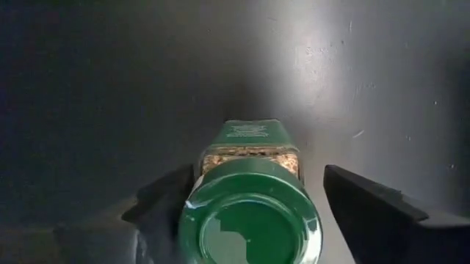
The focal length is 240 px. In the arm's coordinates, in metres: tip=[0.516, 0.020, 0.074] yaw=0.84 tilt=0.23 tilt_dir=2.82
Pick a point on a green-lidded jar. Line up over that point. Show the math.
Green-lidded jar: at (250, 224)
Going straight down, the gripper lands at: (260, 173)
Gap right in the image ~ -0.004 m
Gap up in the image ~ -0.005 m
Image right, in the arm's axes = (cos(yaw), sin(yaw)) = (cos(0.84), sin(0.84)) = (0.667, 0.745)
Image up, in the arm's axes = (-sin(yaw), cos(yaw)) = (-0.745, 0.667)
Move = gap right * image right + gap up * image up = -0.004 * (0.667, 0.745) + (-0.005) * (-0.745, 0.667) = (0.001, -0.006) m
New position = tip + move = (0.516, 0.020) + (0.001, -0.006) = (0.517, 0.014) m
Distance to move = sqrt(0.001**2 + (-0.006)**2) = 0.006 m
Lined up before moving (within 0.02 m)? 0.006 < 0.02, so yes
